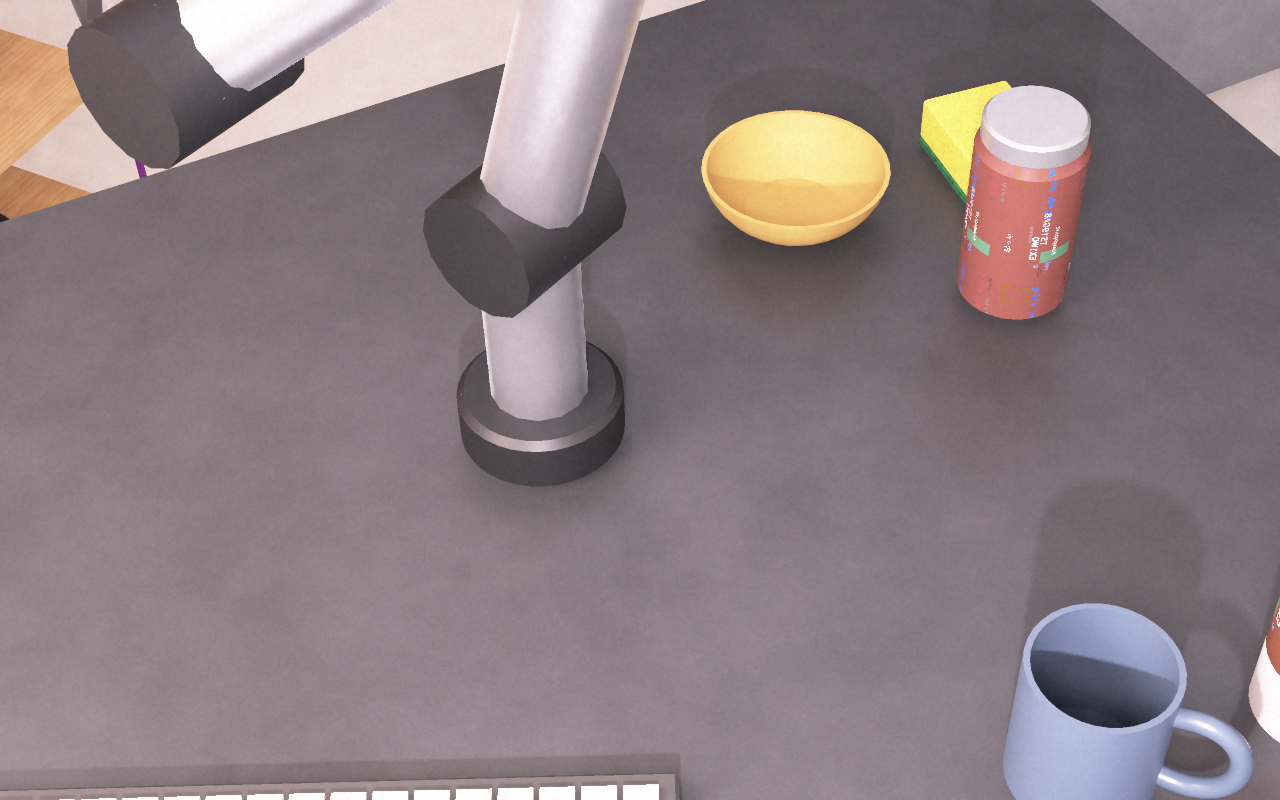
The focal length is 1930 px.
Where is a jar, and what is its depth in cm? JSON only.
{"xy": [1023, 202], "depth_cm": 104.1}
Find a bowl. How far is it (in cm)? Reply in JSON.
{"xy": [795, 176], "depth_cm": 119.9}
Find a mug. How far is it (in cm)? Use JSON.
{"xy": [1108, 690], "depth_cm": 90.1}
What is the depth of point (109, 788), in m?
0.89
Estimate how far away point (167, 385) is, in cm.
108.9
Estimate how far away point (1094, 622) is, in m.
0.87
